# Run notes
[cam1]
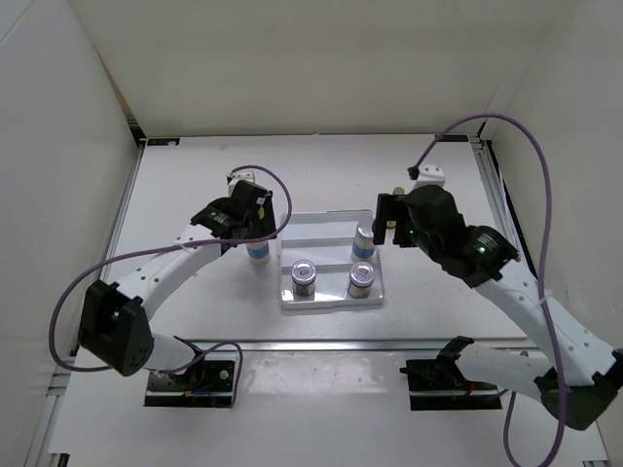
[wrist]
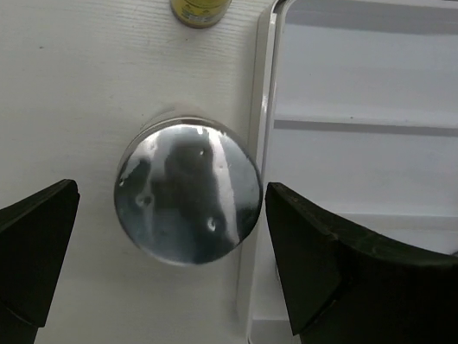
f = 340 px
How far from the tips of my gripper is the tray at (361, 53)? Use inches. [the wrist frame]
8.0
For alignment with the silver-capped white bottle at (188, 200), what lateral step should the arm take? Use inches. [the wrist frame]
right 0.3
